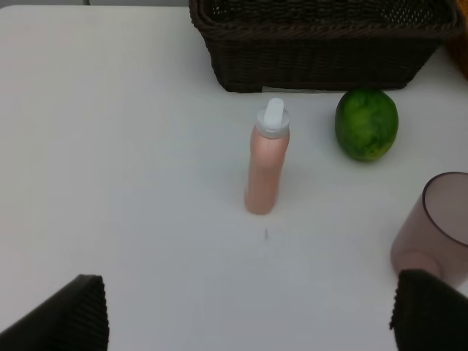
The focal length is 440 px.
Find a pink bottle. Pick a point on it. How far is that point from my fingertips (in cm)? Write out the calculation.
Where the fingertips would meet: pixel (250, 286), depth ≈ 12.4 cm
Pink bottle: pixel (270, 133), depth ≈ 35.1 cm
Ahead = object depth - fingertip depth = 35.1 - 12.4 = 22.7 cm
Right of the fingertips ≈ 2.3 cm
Down from the fingertips ≈ -6.6 cm
Distance = sqrt(ahead^2 + right^2 + down^2) = sqrt(22.7^2 + 2.3^2 + (-6.6)^2) = 23.8 cm
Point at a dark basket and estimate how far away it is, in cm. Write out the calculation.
Position in the image: (288, 44)
Edges: (206, 46), (439, 46)
Size in the image = 439 - 206 = 233 px
Actual size ≈ 25.1 cm
Distance from the camera = focal length * actual size / size in the image = 440 * 25.1 / 233 = 47.4 cm
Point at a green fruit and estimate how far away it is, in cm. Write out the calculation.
Position in the image: (366, 118)
Edges: (366, 89), (366, 160)
Size in the image = 160 - 89 = 71 px
Actual size ≈ 7.3 cm
Distance from the camera = focal length * actual size / size in the image = 440 * 7.3 / 71 = 45.2 cm
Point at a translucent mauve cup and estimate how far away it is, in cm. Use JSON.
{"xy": [431, 241], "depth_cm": 33.0}
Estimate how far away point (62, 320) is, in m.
0.096
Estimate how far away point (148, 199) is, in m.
0.436
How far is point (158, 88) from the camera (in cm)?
52.8
